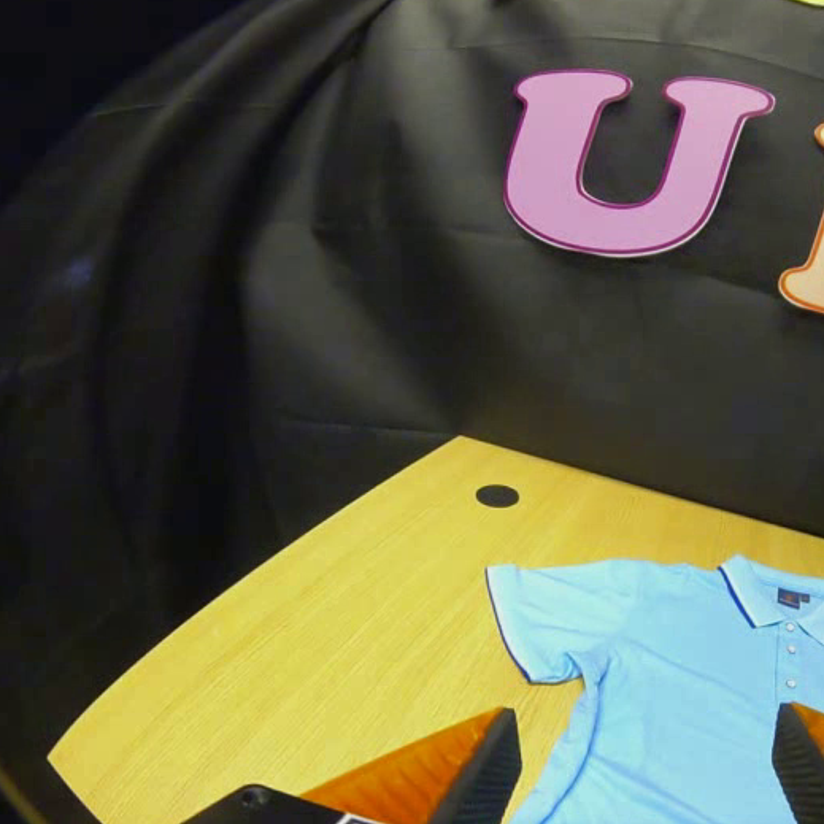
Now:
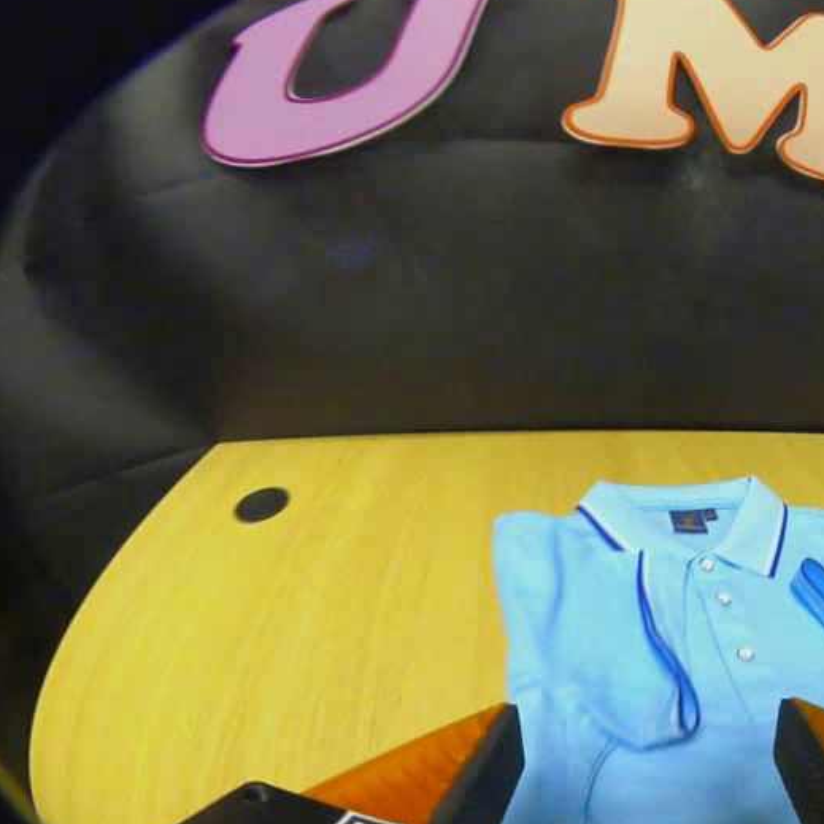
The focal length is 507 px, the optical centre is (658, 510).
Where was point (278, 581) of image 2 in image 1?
[497, 554]
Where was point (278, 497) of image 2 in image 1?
[509, 495]
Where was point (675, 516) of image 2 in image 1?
[781, 592]
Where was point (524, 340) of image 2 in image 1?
[717, 439]
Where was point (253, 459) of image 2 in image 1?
[490, 458]
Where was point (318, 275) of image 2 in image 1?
[579, 347]
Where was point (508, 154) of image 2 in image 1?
[737, 295]
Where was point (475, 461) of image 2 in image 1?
[655, 515]
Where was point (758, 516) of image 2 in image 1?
out of view
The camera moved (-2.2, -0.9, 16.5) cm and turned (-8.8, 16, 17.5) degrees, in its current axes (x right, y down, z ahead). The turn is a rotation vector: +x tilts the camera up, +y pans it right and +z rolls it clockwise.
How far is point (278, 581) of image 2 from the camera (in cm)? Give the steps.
In image 1: (497, 554)
Lens distortion: too large to triangulate
Depth ~ 27.1 cm
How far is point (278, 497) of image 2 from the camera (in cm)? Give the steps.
In image 1: (509, 495)
Lens distortion: too large to triangulate
Depth ~ 35.1 cm
